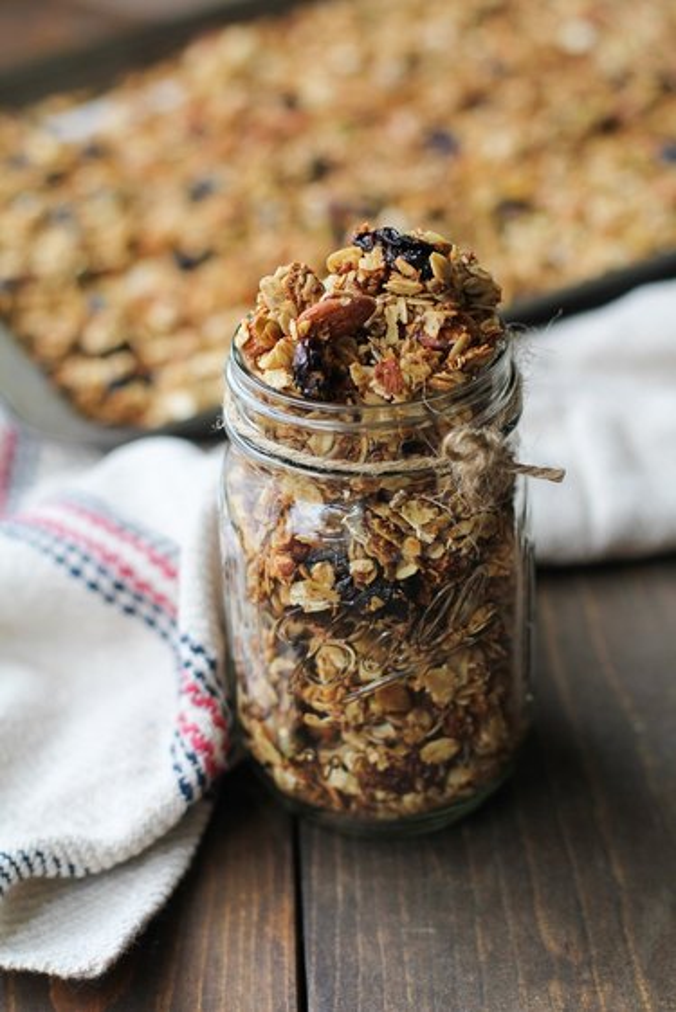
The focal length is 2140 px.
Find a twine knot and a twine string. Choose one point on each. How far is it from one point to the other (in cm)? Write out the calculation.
Twine knot: pixel (487, 465), depth ~ 53.4 cm
Twine string: pixel (455, 456), depth ~ 53.0 cm
Offset across the image ~ 0.9 cm
Depth offset = 53.4 - 53.0 = 0.4 cm
Straight-line distance = sqrt(offset across the image**2 + depth offset**2) = sqrt(0.9**2 + 0.4**2) = 1.0 cm
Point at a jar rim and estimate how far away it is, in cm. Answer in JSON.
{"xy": [370, 413], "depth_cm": 52.2}
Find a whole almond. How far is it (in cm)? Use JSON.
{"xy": [336, 316], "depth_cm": 52.4}
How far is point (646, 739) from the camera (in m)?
0.629
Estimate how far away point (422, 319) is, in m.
0.528
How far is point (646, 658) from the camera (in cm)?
65.7
